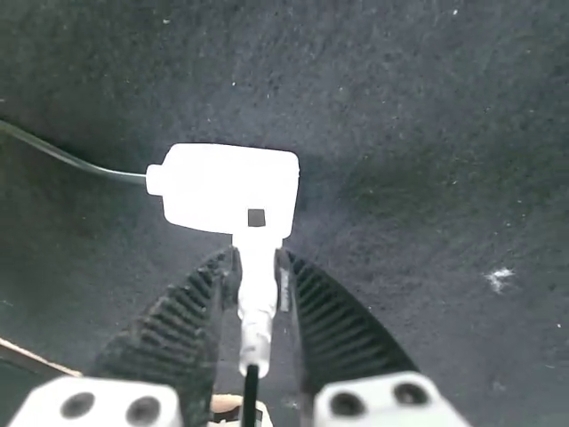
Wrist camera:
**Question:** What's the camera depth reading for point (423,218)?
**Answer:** ~165mm

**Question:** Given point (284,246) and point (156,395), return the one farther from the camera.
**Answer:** point (284,246)

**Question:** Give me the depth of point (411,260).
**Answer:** ~177mm

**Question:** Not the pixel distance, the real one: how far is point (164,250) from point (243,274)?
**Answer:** ~73mm

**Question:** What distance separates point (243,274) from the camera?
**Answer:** ~126mm

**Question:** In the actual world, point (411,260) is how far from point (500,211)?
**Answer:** ~40mm

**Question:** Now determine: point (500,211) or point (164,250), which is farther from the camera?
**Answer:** point (164,250)

